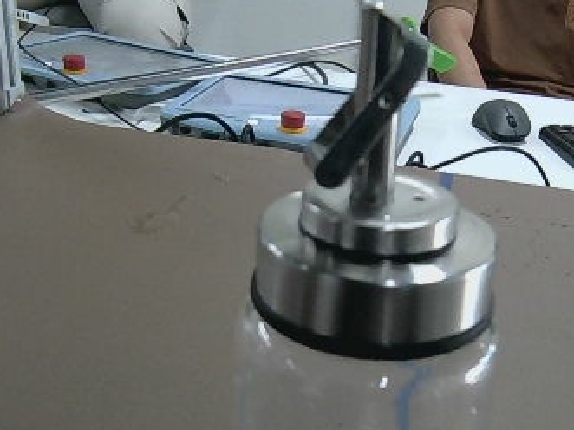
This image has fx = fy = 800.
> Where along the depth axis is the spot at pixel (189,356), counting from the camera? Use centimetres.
The camera is 40.8 centimetres from the spot at pixel (189,356).
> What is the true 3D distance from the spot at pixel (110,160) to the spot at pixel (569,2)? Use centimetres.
Approximately 126.3 centimetres.
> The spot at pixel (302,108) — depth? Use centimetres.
It's about 106.2 centimetres away.
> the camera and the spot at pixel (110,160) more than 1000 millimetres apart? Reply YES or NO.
NO
